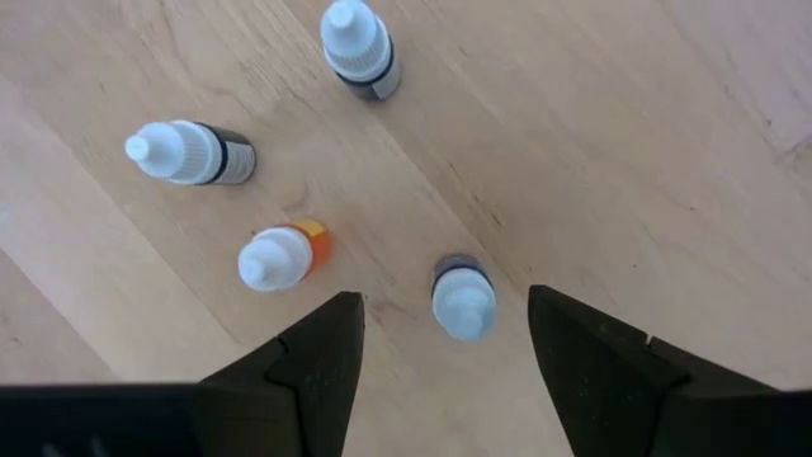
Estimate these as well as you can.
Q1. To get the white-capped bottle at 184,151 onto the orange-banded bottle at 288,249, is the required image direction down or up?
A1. down

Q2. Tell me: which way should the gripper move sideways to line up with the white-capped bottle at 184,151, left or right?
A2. left

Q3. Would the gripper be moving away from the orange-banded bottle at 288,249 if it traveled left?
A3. nope

